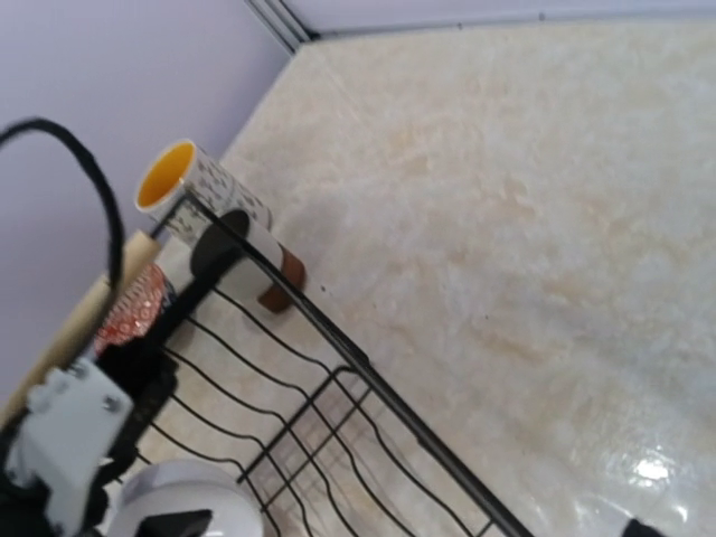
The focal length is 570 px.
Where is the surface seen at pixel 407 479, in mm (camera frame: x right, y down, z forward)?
(38, 143, 375)

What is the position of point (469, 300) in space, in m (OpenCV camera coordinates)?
(0.087, 0.023, 0.420)

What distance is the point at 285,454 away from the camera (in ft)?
1.458

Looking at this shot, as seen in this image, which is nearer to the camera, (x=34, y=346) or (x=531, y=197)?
(x=531, y=197)

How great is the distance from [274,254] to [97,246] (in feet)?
1.107

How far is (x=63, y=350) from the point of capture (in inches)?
13.06

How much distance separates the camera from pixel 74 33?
631 mm

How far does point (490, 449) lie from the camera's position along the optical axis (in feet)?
1.158

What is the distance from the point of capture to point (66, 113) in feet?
2.128

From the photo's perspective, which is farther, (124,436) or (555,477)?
(555,477)

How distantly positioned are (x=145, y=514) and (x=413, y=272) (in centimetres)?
27.2

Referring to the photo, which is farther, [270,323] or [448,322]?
[270,323]

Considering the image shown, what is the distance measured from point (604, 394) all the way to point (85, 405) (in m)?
0.289

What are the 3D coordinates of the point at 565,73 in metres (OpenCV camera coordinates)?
(0.192, -0.176, 0.480)

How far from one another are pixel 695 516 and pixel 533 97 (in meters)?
0.364

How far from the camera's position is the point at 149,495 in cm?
34.1

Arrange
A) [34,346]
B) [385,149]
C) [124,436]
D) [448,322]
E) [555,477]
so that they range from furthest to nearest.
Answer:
[34,346] → [385,149] → [448,322] → [555,477] → [124,436]

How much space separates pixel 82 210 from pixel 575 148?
0.585m

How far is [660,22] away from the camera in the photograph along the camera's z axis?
445mm

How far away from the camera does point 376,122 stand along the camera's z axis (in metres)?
0.600

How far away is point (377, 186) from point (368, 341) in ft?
0.542

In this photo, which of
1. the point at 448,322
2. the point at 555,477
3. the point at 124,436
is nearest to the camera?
the point at 124,436

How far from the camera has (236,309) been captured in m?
0.574
